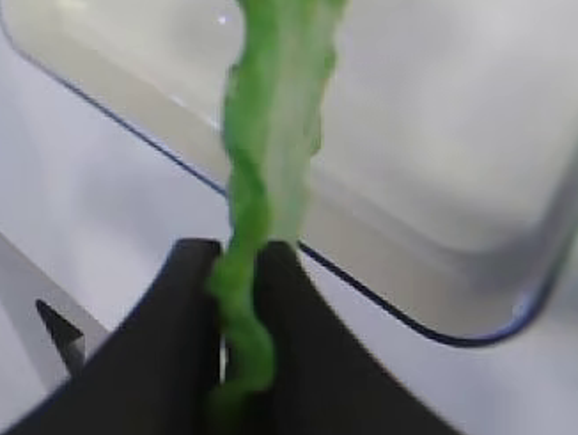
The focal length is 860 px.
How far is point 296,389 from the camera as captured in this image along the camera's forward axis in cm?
8.2

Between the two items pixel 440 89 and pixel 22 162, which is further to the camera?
pixel 22 162

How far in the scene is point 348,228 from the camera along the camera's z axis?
29.2cm

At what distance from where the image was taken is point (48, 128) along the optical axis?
38.4 centimetres

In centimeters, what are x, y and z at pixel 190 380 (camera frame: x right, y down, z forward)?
(-1.0, 1.6, 8.6)

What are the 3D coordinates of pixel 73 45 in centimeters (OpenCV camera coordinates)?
(-9.2, -7.3, 36.2)

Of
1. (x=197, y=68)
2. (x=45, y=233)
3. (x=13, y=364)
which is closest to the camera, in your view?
(x=197, y=68)

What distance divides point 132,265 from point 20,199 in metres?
0.08

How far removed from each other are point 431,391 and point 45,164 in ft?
0.66

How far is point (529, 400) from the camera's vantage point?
0.27 m

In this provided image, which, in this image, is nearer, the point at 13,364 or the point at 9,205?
the point at 9,205

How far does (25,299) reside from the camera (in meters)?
0.48

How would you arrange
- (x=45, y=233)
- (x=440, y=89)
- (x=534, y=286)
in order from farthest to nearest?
1. (x=45, y=233)
2. (x=440, y=89)
3. (x=534, y=286)

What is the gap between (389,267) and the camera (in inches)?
11.00

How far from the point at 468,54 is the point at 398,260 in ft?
0.23

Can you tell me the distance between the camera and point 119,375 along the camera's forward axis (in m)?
0.08

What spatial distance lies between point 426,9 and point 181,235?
13.4 cm

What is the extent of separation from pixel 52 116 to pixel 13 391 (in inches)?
7.06

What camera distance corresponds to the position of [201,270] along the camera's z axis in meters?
0.11

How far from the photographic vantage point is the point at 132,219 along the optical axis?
0.36 metres

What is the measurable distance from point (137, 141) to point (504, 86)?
0.514 feet

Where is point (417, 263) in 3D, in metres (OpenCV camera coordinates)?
(0.041, 0.014, 0.282)

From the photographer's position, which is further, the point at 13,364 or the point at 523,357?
the point at 13,364
